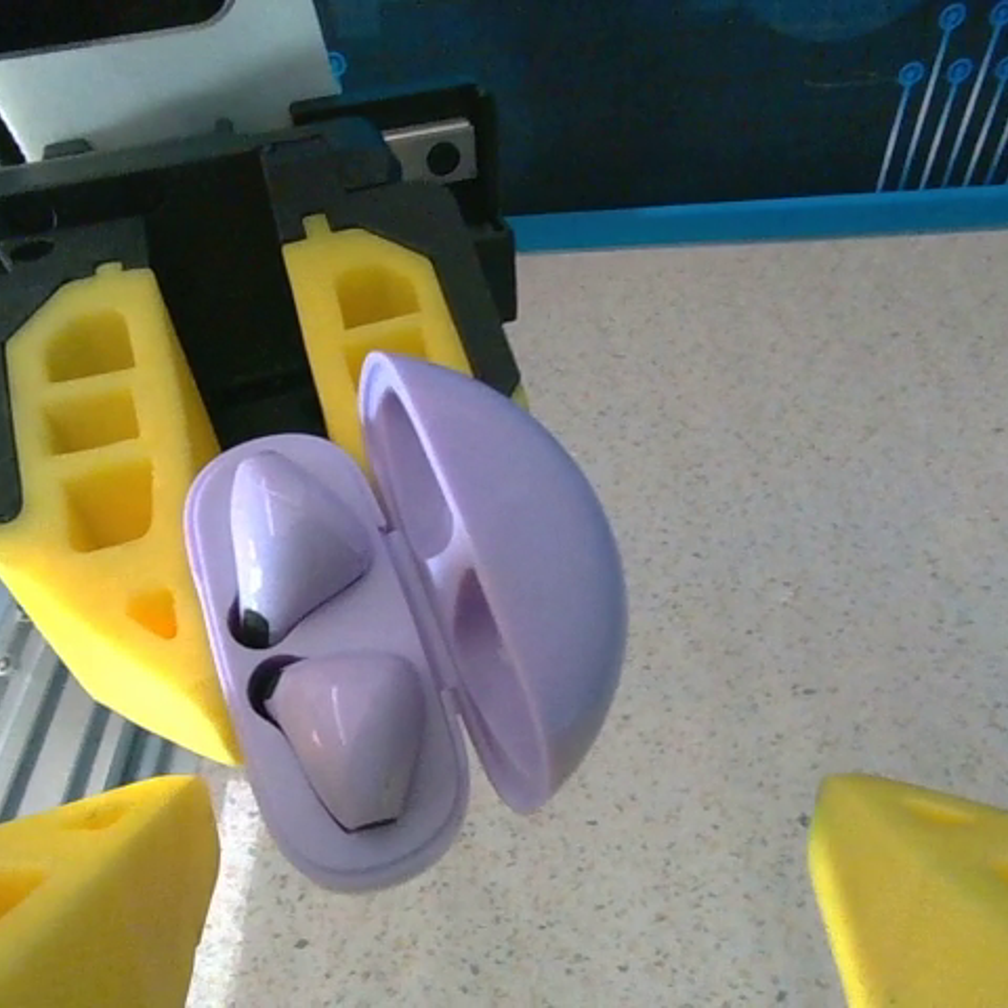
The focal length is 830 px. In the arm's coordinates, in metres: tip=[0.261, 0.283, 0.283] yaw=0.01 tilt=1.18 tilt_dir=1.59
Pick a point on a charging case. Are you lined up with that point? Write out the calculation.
Charging case: pixel (492, 586)
Spot straight below the gripper: (510, 817)
Error right in the picture ≈ -0.001 m
Error up in the picture ≈ 0.006 m
Picture right, in the arm's axes = (cos(yaw), sin(yaw)) = (cos(0.01), sin(0.01)) = (1.000, 0.010)
Picture up, in the arm's axes = (-sin(yaw), cos(yaw)) = (-0.010, 1.000)
Move = error right × picture right + error up × picture up = -0.001 × (1.000, 0.010) + 0.006 × (-0.010, 1.000) = (-0.001, 0.006) m
Target = tip + move = (0.261, 0.283) + (-0.001, 0.006) = (0.260, 0.289) m
Distance to move = √((-0.001)² + 0.006²) = 0.006 m
Lined up (within 0.02 m)? 0.006 < 0.02, so yes
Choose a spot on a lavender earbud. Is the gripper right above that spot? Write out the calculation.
Lavender earbud: pixel (349, 712)
Spot straight below the gripper: (510, 817)
Error right in the picture ≈ -0.014 m
Error up in the picture ≈ 0.000 m
Picture right, in the arm's axes = (cos(yaw), sin(yaw)) = (cos(0.01), sin(0.01)) = (1.000, 0.010)
Picture up, in the arm's axes = (-sin(yaw), cos(yaw)) = (-0.010, 1.000)
Move = error right × picture right + error up × picture up = -0.014 × (1.000, 0.010) + 0.000 × (-0.010, 1.000) = (-0.014, 0.000) m
Target = tip + move = (0.261, 0.283) + (-0.014, 0.000) = (0.247, 0.283) m
Distance to move = √((-0.014)² + 0.000²) = 0.014 m
Lined up (within 0.02 m)? 0.014 < 0.02, so yes
